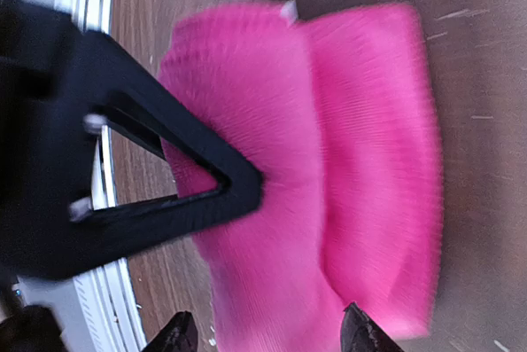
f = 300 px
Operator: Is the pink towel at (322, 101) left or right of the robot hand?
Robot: From the hand's current position, the pink towel at (322, 101) is to the right.
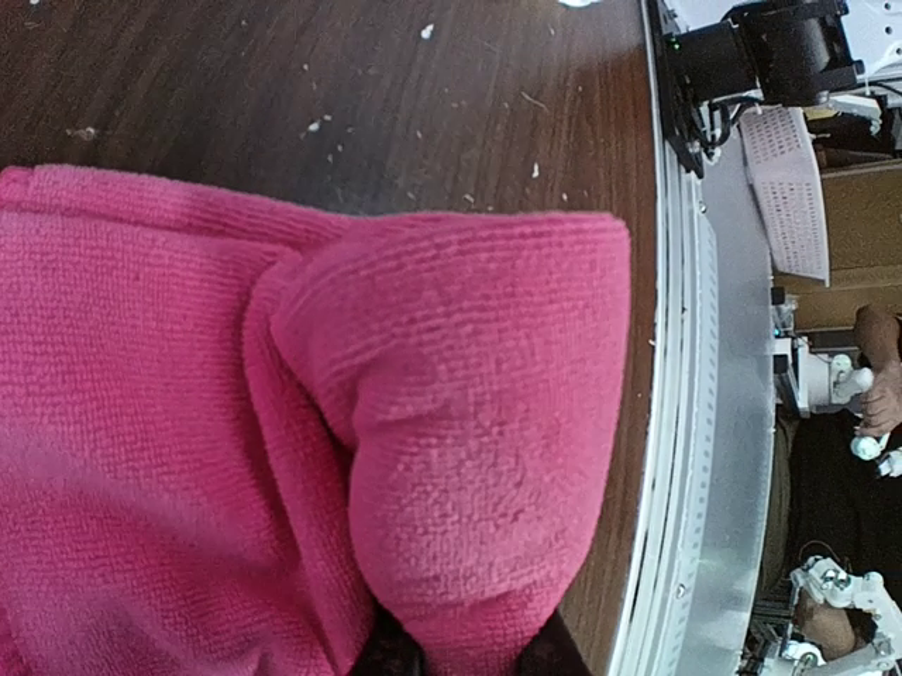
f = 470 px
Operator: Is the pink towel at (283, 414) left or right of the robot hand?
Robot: From the hand's current position, the pink towel at (283, 414) is to the left.
